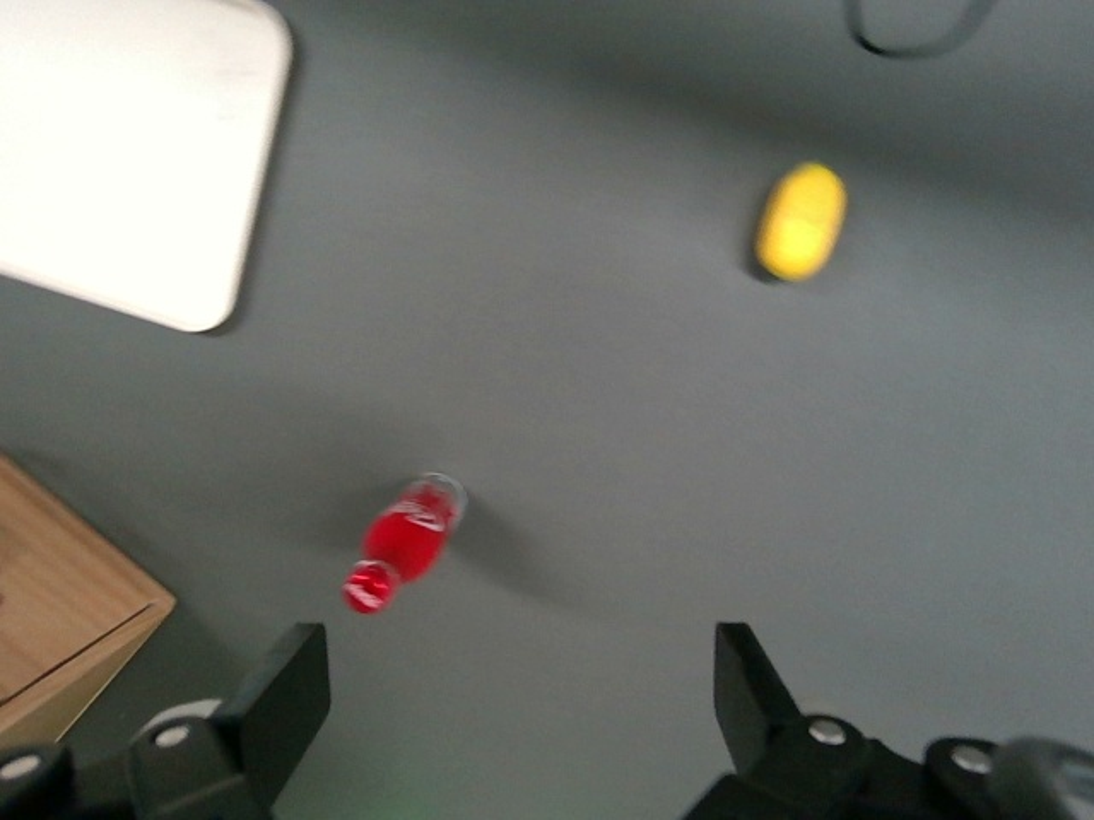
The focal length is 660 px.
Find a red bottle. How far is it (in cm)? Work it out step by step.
Position in the image: (404, 538)
Edge pixels: (377, 521), (430, 567)
Span in pixels = √((430 - 377)² + (567 - 521)²) = 70 px
True span ≈ 5.1 cm
Distance = focal length × true span / span in pixels = 660 × 5.1 / 70 = 48.1 cm
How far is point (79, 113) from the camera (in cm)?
53.5
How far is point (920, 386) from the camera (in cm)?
55.6
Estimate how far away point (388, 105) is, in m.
0.53
